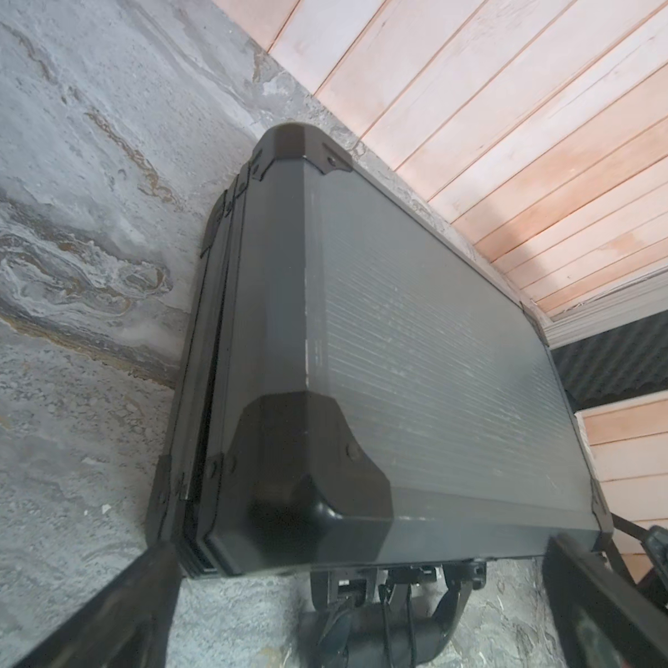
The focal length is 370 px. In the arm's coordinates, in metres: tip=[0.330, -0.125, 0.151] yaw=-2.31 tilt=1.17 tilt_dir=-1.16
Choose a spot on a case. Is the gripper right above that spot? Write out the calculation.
Case: at (415, 376)
Spot straight below the gripper: (298, 558)
Gap right in the picture ≈ 0.064 m
Gap up in the picture ≈ 0.077 m
Picture right, in the arm's axes = (cos(yaw), sin(yaw)) = (cos(-2.31), sin(-2.31)) = (-0.674, -0.739)
Picture up, in the arm's axes = (-sin(yaw), cos(yaw)) = (0.739, -0.674)
Move = gap right × picture right + gap up × picture up = 0.064 × (-0.674, -0.739) + 0.077 × (0.739, -0.674) = (0.014, -0.099) m
Goal = tip + move = (0.330, -0.125) + (0.014, -0.099) = (0.344, -0.224) m
Length of the move = √(0.014² + (-0.099)²) = 0.100 m
Lined up (within 0.02 m)? 0.100 ≥ 0.02, so no
